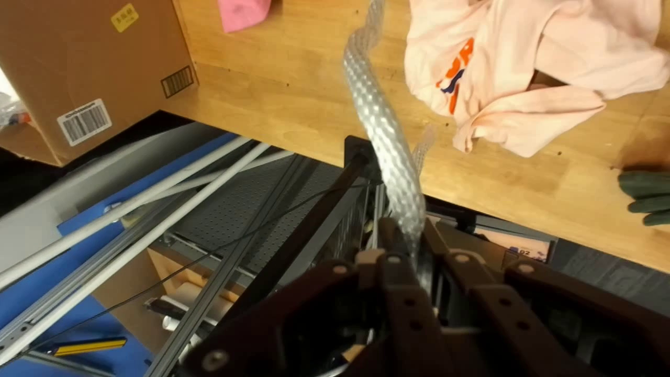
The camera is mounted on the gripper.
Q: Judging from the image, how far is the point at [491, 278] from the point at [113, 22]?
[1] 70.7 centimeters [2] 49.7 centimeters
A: 1
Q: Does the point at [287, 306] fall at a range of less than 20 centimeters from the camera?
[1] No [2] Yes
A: 2
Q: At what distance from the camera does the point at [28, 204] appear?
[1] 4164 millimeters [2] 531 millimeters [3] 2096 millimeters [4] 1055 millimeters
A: 4
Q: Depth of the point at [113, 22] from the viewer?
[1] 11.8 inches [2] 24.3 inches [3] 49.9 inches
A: 2
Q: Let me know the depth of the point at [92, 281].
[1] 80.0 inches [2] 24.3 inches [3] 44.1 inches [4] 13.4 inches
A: 3
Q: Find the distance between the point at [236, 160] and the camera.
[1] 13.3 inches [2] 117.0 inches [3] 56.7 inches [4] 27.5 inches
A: 3
